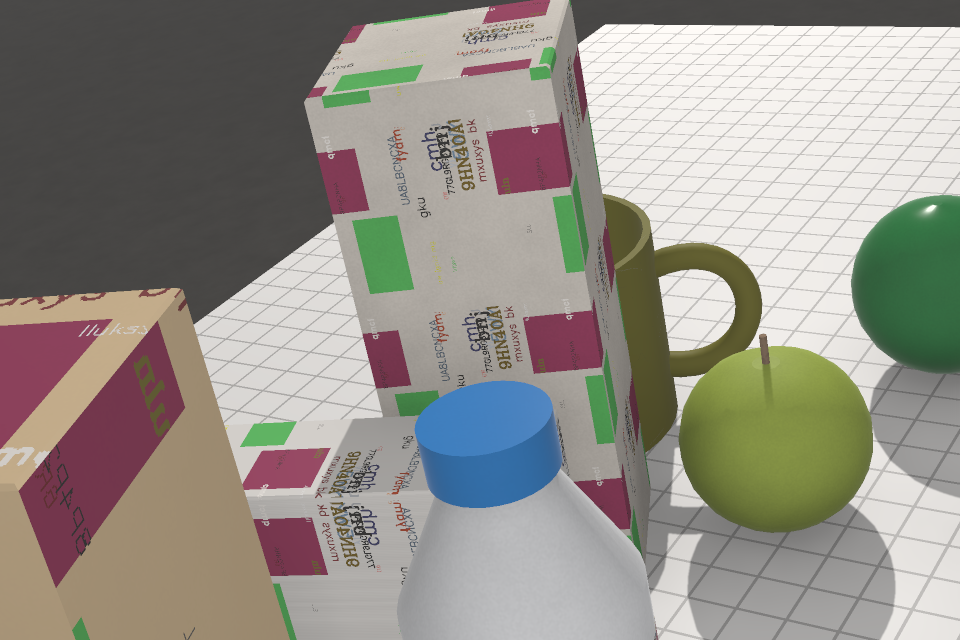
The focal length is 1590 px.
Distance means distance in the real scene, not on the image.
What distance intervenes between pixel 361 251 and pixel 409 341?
0.032 m

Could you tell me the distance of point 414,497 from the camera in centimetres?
43.9

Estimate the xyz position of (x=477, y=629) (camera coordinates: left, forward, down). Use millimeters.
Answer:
(1, 336, 66)

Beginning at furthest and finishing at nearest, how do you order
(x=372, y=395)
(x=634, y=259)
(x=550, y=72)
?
(x=372, y=395) > (x=634, y=259) > (x=550, y=72)

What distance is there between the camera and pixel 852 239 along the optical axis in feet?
2.342

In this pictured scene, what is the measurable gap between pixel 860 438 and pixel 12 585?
33.4 centimetres

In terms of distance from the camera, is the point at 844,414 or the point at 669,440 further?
the point at 669,440

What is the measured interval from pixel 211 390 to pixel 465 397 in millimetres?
76

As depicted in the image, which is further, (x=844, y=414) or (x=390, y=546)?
(x=844, y=414)

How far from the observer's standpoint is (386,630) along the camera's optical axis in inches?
18.32

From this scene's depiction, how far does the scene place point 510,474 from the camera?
329 millimetres

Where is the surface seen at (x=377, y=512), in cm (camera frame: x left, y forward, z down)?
(2.9, 44.5, 5.4)

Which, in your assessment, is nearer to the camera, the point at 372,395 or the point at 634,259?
the point at 634,259

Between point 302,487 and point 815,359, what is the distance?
0.584 ft

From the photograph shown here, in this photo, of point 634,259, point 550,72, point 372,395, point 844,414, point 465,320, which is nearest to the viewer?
point 550,72

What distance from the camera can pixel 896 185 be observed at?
75.5 centimetres

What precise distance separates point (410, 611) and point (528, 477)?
0.045 m

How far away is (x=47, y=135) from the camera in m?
3.572

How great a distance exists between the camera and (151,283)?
2725 mm

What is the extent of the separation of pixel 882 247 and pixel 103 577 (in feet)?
1.295

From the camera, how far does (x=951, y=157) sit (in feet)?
2.529

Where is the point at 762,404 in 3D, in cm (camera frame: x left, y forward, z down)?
(-9.0, 50.4, 2.7)

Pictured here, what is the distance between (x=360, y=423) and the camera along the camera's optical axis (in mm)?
477
